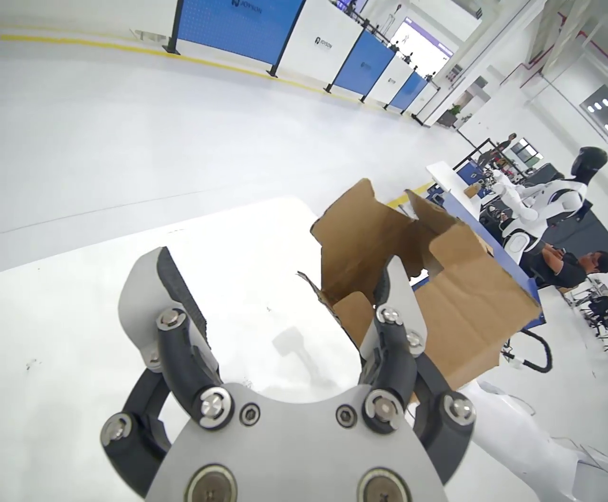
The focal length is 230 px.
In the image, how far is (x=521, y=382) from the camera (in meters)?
2.021

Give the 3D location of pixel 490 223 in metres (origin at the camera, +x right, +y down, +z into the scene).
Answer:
(1.940, -0.333, 2.180)

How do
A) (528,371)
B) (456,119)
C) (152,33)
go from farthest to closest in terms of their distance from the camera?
(456,119) > (528,371) > (152,33)

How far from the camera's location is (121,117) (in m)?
1.403

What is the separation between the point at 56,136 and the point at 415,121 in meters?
7.733

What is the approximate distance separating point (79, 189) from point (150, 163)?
0.410 metres

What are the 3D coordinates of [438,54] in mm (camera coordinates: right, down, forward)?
(3646, -5163, 5381)

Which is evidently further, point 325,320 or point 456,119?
point 456,119

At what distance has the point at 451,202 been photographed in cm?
105.0

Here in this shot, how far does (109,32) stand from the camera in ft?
5.765

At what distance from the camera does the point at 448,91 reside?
573.1 centimetres

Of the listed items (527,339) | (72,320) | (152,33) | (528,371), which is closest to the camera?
(72,320)

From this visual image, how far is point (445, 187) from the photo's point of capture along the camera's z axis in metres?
1.703

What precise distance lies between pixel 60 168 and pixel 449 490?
8.925ft

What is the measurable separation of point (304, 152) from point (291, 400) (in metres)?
2.357

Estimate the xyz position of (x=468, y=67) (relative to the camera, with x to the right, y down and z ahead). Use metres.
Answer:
(4.337, -4.779, 5.255)

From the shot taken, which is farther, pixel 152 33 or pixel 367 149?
pixel 367 149

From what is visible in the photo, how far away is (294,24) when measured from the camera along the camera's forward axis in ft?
8.714

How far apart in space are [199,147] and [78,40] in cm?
143.6

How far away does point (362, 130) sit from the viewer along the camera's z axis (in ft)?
11.949

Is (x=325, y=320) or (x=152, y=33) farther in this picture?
(x=152, y=33)

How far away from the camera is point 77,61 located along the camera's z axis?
146.8cm

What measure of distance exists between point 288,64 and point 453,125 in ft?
21.273
